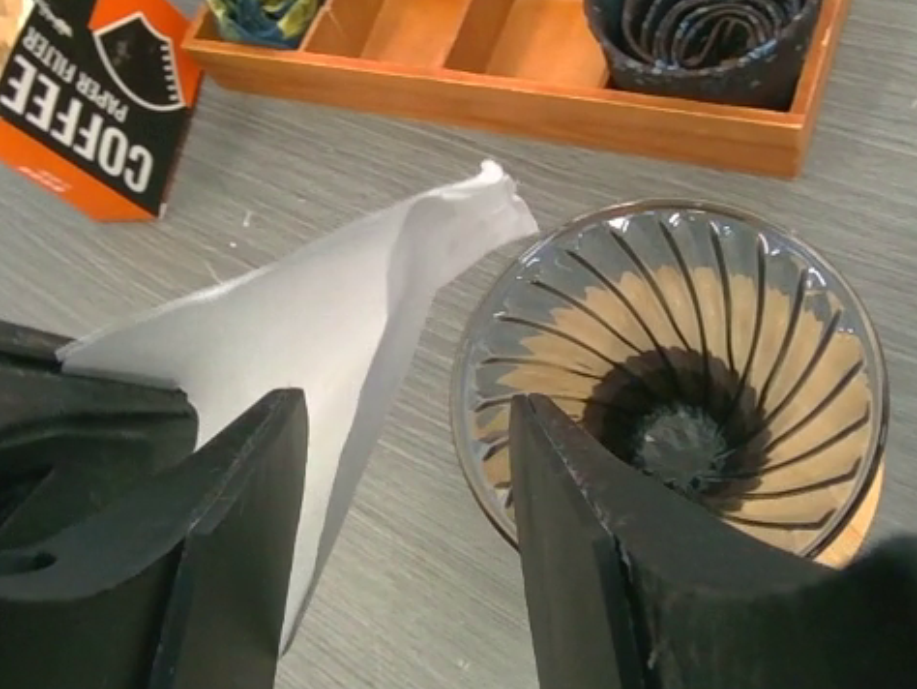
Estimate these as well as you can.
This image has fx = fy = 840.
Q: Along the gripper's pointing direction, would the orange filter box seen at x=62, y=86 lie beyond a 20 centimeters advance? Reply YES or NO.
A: YES
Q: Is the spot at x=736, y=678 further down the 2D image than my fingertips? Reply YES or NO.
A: YES
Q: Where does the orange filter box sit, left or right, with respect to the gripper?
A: left
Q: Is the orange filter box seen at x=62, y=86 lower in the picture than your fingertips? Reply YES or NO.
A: NO
